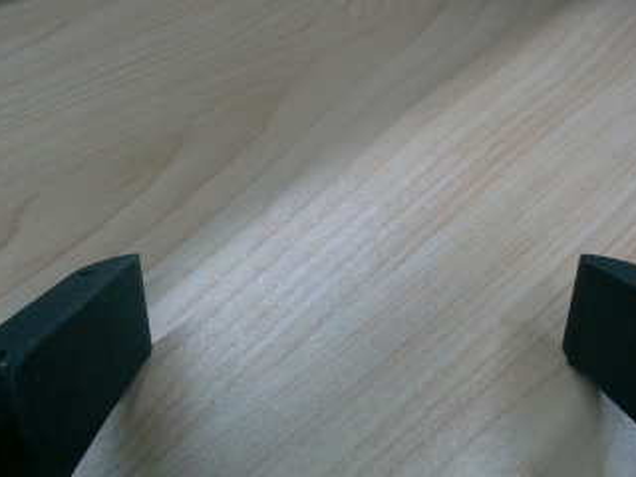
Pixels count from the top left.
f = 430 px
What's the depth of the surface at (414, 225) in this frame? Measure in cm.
13.4
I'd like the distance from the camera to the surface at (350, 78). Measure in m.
0.181
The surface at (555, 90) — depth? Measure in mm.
177
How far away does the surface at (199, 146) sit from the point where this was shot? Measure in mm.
156
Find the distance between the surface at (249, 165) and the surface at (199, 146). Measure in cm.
2.1
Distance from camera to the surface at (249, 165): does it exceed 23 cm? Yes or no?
No.
